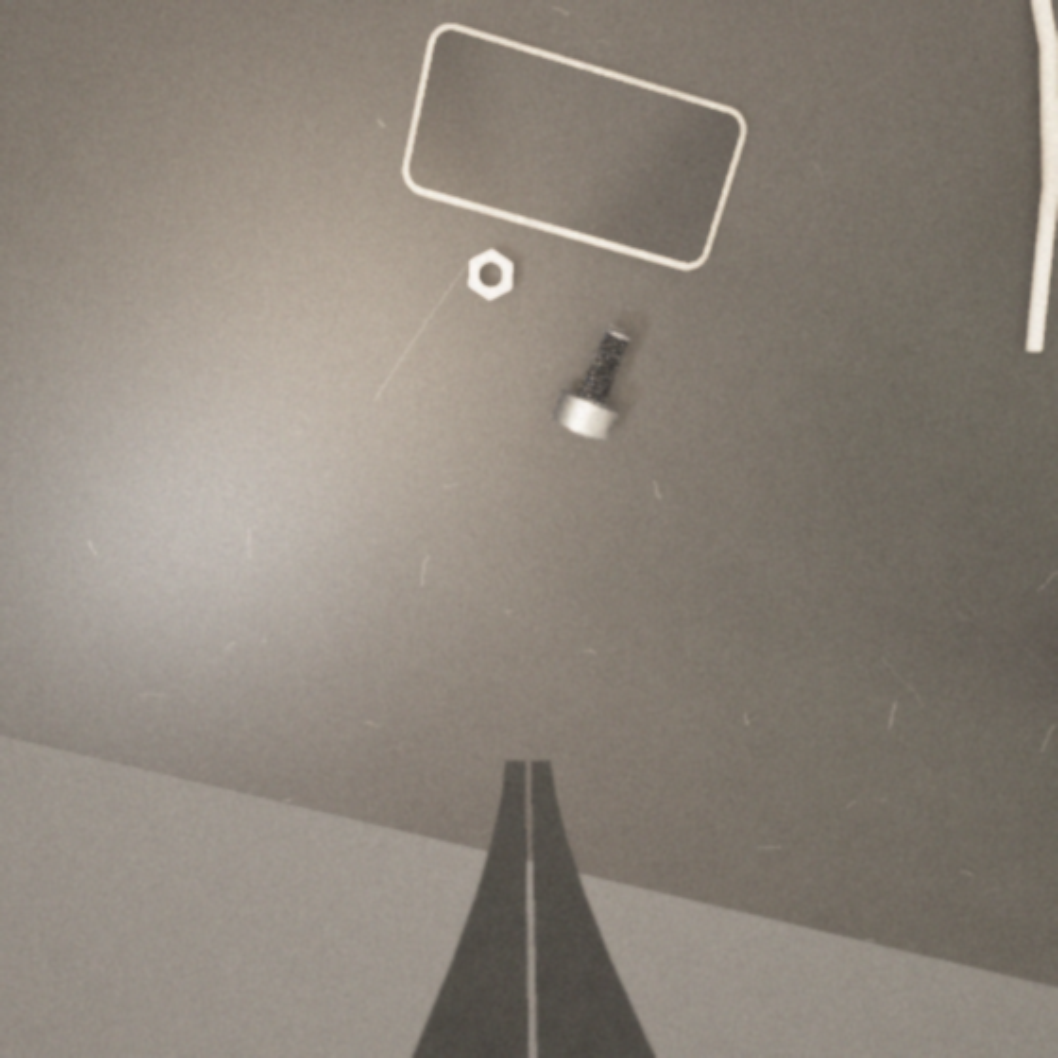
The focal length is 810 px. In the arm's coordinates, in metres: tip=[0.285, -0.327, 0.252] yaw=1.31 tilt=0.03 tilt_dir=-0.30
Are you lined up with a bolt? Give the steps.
Bolt: pixel (594, 392)
Going straight down, the gripper lands at: (524, 458)
Offset right in the image ≈ 0.034 m
Offset up in the image ≈ 0.036 m
Image right, in the arm's axes = (cos(yaw), sin(yaw)) = (cos(1.31), sin(1.31)) = (0.258, 0.966)
Image up, in the arm's axes = (-sin(yaw), cos(yaw)) = (-0.966, 0.258)
Move = offset right × image right + offset up × image up = 0.034 × (0.258, 0.966) + 0.036 × (-0.966, 0.258) = (-0.026, 0.042) m
Target = tip + move = (0.285, -0.327) + (-0.026, 0.042) = (0.259, -0.285) m
Distance to move = √((-0.026)² + 0.042²) = 0.049 m
Lined up (within 0.02 m)? 0.049 ≥ 0.02, so no
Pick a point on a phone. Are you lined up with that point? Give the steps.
Phone: pixel (571, 148)
Going straight down, the gripper lands at: (524, 458)
Offset right in the image ≈ 0.024 m
Offset up in the image ≈ 0.144 m
Image right, in the arm's axes = (cos(yaw), sin(yaw)) = (cos(1.31), sin(1.31)) = (0.258, 0.966)
Image up, in the arm's axes = (-sin(yaw), cos(yaw)) = (-0.966, 0.258)
Move = offset right × image right + offset up × image up = 0.024 × (0.258, 0.966) + 0.144 × (-0.966, 0.258) = (-0.133, 0.060) m
Target = tip + move = (0.285, -0.327) + (-0.133, 0.060) = (0.152, -0.267) m
Distance to move = √((-0.133)² + 0.060²) = 0.146 m
Lined up (within 0.02 m)? 0.146 ≥ 0.02, so no
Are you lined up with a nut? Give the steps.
Nut: pixel (477, 267)
Going straight down, the gripper lands at: (524, 458)
Offset right in the image ≈ -0.021 m
Offset up in the image ≈ 0.093 m
Image right, in the arm's axes = (cos(yaw), sin(yaw)) = (cos(1.31), sin(1.31)) = (0.258, 0.966)
Image up, in the arm's axes = (-sin(yaw), cos(yaw)) = (-0.966, 0.258)
Move = offset right × image right + offset up × image up = -0.021 × (0.258, 0.966) + 0.093 × (-0.966, 0.258) = (-0.095, 0.004) m
Target = tip + move = (0.285, -0.327) + (-0.095, 0.004) = (0.190, -0.323) m
Distance to move = √((-0.095)² + 0.004²) = 0.095 m
Lined up (within 0.02 m)? 0.095 ≥ 0.02, so no
